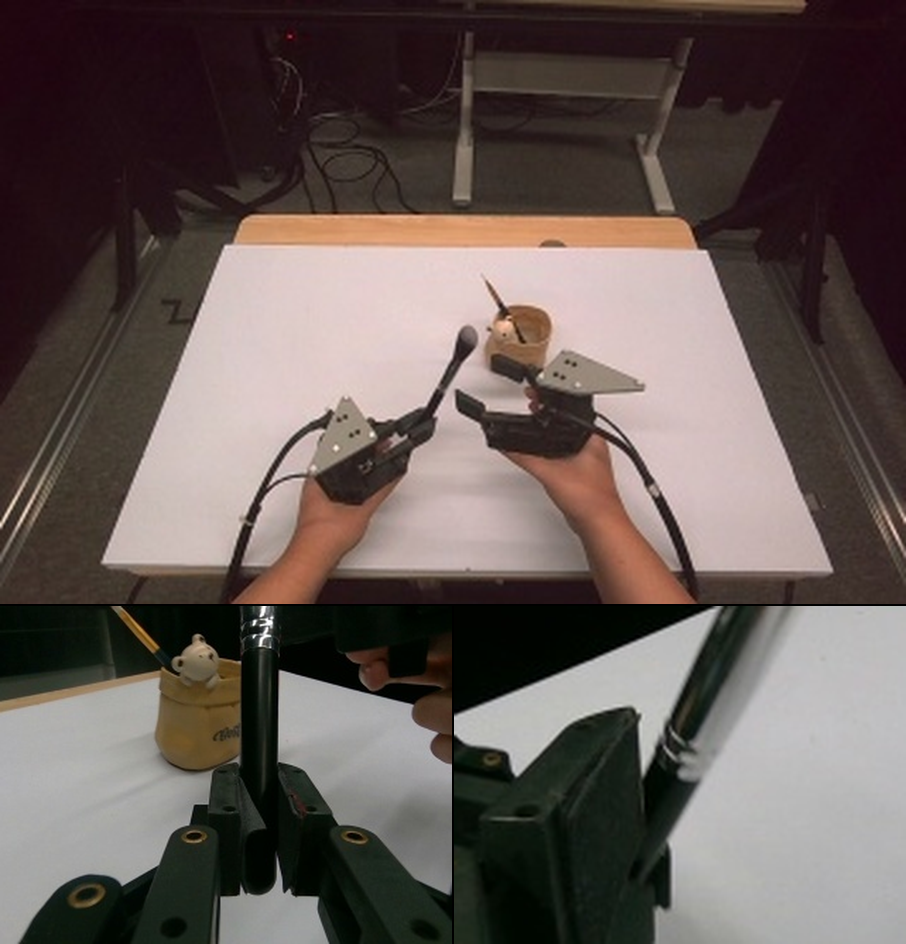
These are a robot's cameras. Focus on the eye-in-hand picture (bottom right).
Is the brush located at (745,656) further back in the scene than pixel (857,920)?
no
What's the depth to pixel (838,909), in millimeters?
roughly 238 millimeters
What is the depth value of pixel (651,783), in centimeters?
roughly 13.2 centimeters
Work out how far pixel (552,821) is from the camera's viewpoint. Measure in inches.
roughly 2.9 inches
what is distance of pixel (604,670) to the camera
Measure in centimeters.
roughly 48.0 centimeters
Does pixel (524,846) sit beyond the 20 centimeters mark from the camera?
no
